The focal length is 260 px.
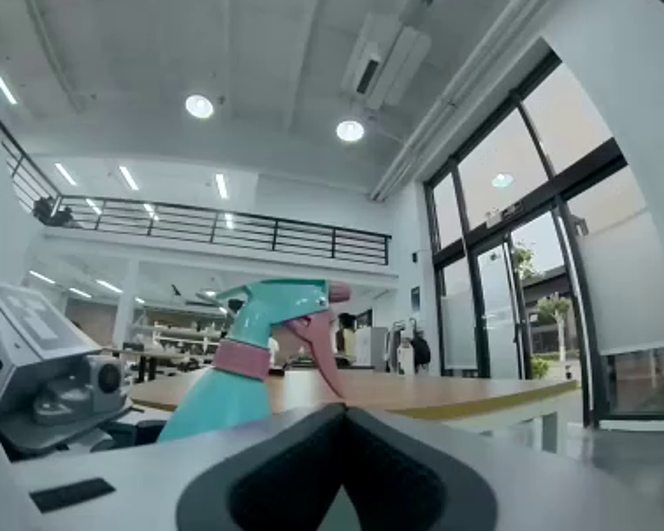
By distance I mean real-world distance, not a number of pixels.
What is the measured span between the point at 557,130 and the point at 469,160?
5.315ft

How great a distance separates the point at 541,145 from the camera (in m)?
2.56

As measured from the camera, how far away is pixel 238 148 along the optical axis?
4443 millimetres

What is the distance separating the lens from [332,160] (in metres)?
5.06

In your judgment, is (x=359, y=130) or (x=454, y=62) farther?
(x=359, y=130)

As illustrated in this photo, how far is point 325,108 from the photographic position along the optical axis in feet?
13.52

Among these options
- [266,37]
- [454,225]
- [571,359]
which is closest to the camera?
[571,359]

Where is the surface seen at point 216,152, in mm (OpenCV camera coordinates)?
(-2049, -2006, 4358)

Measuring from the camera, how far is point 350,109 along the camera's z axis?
4.15m

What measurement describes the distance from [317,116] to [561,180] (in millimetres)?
3794

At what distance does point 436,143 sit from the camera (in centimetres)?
405.5

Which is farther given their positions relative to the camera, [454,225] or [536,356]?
[454,225]

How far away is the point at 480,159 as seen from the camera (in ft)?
12.09

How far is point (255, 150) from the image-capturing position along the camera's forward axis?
4545mm

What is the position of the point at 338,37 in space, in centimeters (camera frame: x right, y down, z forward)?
(4.1, -313.5, 302.3)

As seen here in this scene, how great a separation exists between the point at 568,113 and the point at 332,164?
395.8cm

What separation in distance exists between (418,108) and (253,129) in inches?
115.22
